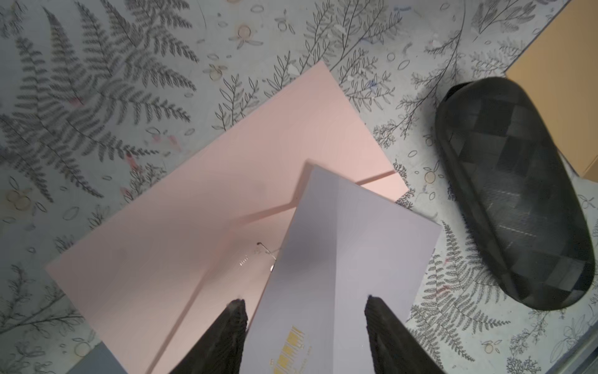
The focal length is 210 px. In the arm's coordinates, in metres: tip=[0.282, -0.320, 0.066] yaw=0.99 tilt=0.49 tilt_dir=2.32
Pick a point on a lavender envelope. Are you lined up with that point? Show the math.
Lavender envelope: pixel (358, 247)
Where the gripper would land: (294, 268)
Error right in the image ≈ 0.046 m
Error up in the image ≈ 0.011 m
Image right, in the arm's axes = (cos(yaw), sin(yaw)) = (cos(0.99), sin(0.99)) = (0.549, 0.836)
Image up, in the arm's axes = (-sin(yaw), cos(yaw)) = (-0.836, 0.549)
Move = error right × image right + error up × image up = 0.046 × (0.549, 0.836) + 0.011 × (-0.836, 0.549) = (0.016, 0.044) m
Target = tip + move = (0.282, -0.320) + (0.016, 0.044) = (0.298, -0.276) m
Length of the move = √(0.016² + 0.044²) = 0.047 m
Lined up (within 0.02 m)? 0.047 ≥ 0.02, so no
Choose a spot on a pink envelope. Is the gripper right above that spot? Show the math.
Pink envelope: pixel (150, 277)
Where the gripper would land: (294, 268)
Error right in the image ≈ -0.095 m
Error up in the image ≈ -0.003 m
Image right, in the arm's axes = (cos(yaw), sin(yaw)) = (cos(0.99), sin(0.99)) = (0.549, 0.836)
Image up, in the arm's axes = (-sin(yaw), cos(yaw)) = (-0.836, 0.549)
Move = error right × image right + error up × image up = -0.095 × (0.549, 0.836) + (-0.003) × (-0.836, 0.549) = (-0.050, -0.081) m
Target = tip + move = (0.282, -0.320) + (-0.050, -0.081) = (0.232, -0.401) m
Length of the move = √((-0.050)² + (-0.081)²) = 0.095 m
Lined up (within 0.02 m)? 0.095 ≥ 0.02, so no
